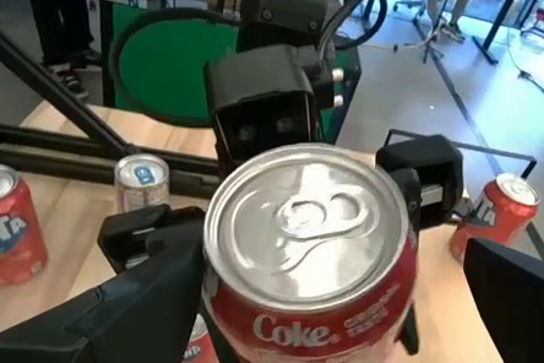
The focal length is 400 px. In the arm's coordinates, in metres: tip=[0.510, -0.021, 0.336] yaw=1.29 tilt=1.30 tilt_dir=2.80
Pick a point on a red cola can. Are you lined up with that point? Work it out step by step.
Red cola can: pixel (311, 238)
Where the gripper would land if lowered vertically: (345, 257)
Offset right in the picture ≈ -0.010 m
Offset up in the picture ≈ 0.000 m
Picture right, in the arm's axes = (cos(yaw), sin(yaw)) = (cos(1.29), sin(1.29)) = (0.277, 0.961)
Picture up, in the arm's axes = (-sin(yaw), cos(yaw)) = (-0.961, 0.277)
Move = offset right · picture right + offset up · picture up = -0.010 · (0.277, 0.961) + 0.000 · (-0.961, 0.277) = (-0.003, -0.010) m
Target = tip + move = (0.510, -0.021) + (-0.003, -0.010) = (0.507, -0.031) m
Distance to move = √((-0.003)² + (-0.010)²) = 0.010 m
Lined up (within 0.02 m)? 0.010 < 0.02, so yes
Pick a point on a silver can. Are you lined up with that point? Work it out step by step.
Silver can: pixel (140, 169)
Where the gripper would land if lowered vertically: (345, 257)
Offset right in the picture ≈ -0.147 m
Offset up in the picture ≈ 0.260 m
Picture right, in the arm's axes = (cos(yaw), sin(yaw)) = (cos(1.29), sin(1.29)) = (0.277, 0.961)
Picture up, in the arm's axes = (-sin(yaw), cos(yaw)) = (-0.961, 0.277)
Move = offset right · picture right + offset up · picture up = -0.147 · (0.277, 0.961) + 0.260 · (-0.961, 0.277) = (-0.291, -0.069) m
Target = tip + move = (0.510, -0.021) + (-0.291, -0.069) = (0.219, -0.090) m
Distance to move = √((-0.291)² + (-0.069)²) = 0.299 m
Lined up (within 0.02 m)? 0.299 ≥ 0.02, so no
